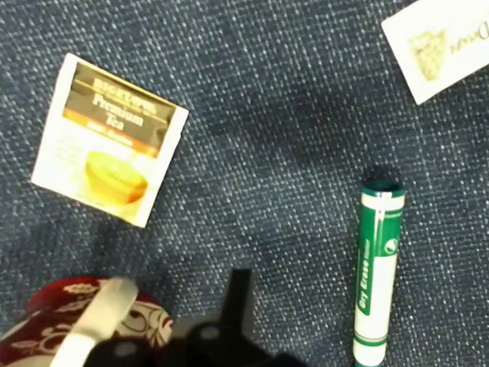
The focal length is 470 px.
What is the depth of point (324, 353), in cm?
26.0
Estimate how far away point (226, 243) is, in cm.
23.6
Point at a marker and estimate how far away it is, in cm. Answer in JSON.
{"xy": [381, 194], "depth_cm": 20.9}
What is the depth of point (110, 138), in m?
0.214
